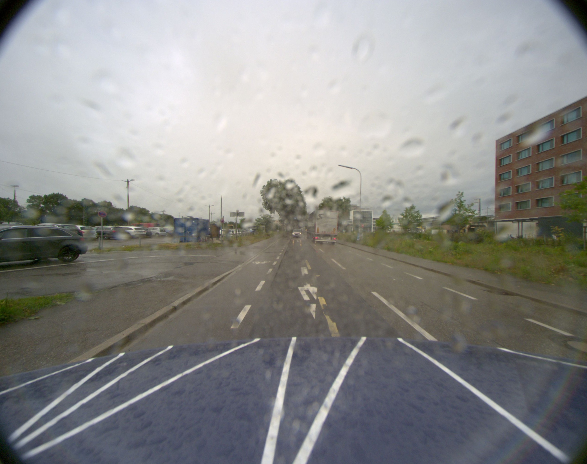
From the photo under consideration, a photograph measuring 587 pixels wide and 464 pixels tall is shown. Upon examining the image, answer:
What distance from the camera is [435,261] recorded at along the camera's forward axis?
11.0 meters

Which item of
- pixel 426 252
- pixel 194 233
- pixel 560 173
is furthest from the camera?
pixel 560 173

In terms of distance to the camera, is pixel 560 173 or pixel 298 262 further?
pixel 560 173

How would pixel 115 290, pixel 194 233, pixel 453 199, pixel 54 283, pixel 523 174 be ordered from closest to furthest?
1. pixel 115 290
2. pixel 54 283
3. pixel 194 233
4. pixel 453 199
5. pixel 523 174

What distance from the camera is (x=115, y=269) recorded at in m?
8.29

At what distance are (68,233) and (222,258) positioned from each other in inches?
255

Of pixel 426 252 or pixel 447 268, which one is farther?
pixel 426 252

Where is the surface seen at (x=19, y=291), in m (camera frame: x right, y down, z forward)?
(-6.92, 1.43, 5.19)

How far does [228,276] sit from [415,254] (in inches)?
454

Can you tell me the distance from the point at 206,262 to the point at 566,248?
67.7 feet

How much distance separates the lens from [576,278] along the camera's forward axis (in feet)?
21.1

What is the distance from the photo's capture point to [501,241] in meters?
17.4

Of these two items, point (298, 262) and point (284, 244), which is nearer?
point (298, 262)

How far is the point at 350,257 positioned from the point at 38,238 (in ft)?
47.8

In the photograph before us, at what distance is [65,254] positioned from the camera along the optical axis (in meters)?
8.45

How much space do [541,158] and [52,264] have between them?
5779cm

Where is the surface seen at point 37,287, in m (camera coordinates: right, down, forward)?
(-6.84, 1.41, 5.47)

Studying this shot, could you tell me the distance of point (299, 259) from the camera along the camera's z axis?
11732 mm

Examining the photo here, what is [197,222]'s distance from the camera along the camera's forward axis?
61.6 ft

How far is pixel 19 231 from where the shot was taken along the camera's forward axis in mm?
7280

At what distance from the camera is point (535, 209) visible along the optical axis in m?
34.5

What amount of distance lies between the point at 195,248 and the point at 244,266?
8.33 meters

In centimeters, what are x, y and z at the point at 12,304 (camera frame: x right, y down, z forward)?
(-582, 144, 425)
